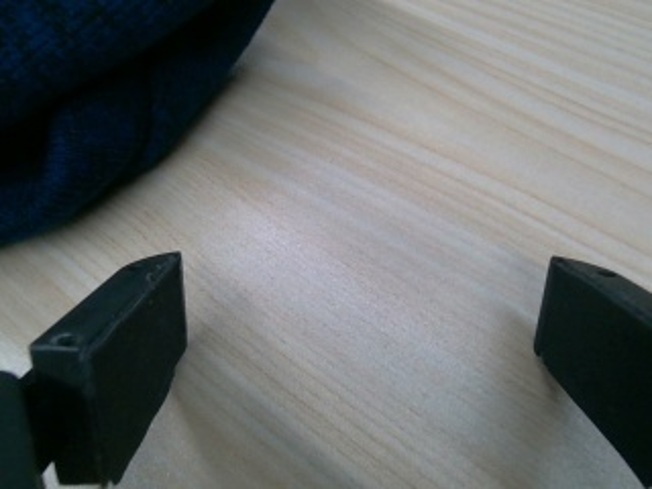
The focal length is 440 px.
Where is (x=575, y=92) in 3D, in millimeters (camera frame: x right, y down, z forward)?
(80, -49, 144)

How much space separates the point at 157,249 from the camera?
4.56 inches

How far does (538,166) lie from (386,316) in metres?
0.07

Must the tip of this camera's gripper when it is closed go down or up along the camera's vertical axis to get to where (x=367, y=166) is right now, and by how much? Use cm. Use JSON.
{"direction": "up", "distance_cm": 2.9}

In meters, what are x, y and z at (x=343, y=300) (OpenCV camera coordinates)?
(0.004, 0.014, 0.110)

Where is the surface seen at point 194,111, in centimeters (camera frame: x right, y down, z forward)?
(-4.0, -4.1, 13.3)

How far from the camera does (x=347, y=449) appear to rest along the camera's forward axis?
0.09 m

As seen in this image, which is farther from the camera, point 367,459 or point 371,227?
point 371,227

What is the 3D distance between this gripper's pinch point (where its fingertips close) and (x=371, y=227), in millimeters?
14

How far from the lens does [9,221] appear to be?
115mm

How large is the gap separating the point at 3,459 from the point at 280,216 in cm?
8.5

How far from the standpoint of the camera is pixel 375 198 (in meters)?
0.12

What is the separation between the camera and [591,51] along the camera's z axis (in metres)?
0.15

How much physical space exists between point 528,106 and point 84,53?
12.6 cm

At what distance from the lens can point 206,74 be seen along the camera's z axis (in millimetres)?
132

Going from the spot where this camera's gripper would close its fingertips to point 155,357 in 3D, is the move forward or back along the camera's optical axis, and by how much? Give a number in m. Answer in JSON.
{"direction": "back", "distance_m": 0.040}

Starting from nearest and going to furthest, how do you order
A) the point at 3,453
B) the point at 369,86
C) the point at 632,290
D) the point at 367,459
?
the point at 3,453 < the point at 632,290 < the point at 367,459 < the point at 369,86

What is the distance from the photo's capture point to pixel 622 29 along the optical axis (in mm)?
159

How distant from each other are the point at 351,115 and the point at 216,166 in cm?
4.5

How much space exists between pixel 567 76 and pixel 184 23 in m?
0.12

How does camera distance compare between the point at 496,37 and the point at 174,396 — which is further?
the point at 496,37

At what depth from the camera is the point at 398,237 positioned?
0.387 ft

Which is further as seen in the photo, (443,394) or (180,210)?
(180,210)

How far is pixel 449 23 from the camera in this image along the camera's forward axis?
0.16 meters

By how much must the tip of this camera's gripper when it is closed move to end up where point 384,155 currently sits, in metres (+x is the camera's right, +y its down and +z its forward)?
(0.010, -0.033, 0.018)

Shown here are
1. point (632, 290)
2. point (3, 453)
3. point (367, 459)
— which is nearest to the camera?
point (3, 453)
